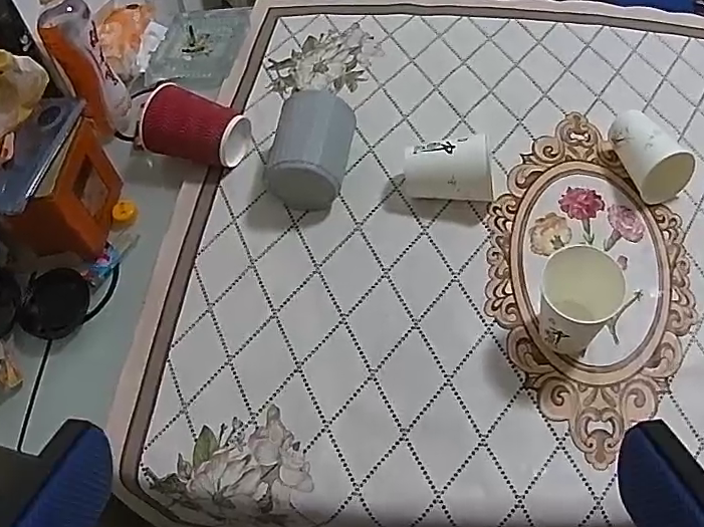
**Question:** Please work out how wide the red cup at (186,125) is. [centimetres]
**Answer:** 7.3 centimetres.

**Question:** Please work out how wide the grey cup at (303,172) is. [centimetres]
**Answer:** 7.8 centimetres.

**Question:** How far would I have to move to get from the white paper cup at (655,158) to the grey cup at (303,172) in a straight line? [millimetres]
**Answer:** 357 millimetres.

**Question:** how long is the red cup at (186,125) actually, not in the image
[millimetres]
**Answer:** 130 millimetres.

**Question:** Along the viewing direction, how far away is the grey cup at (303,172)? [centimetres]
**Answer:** 60.2 centimetres.

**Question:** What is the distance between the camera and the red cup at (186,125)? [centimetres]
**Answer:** 65.9 centimetres.

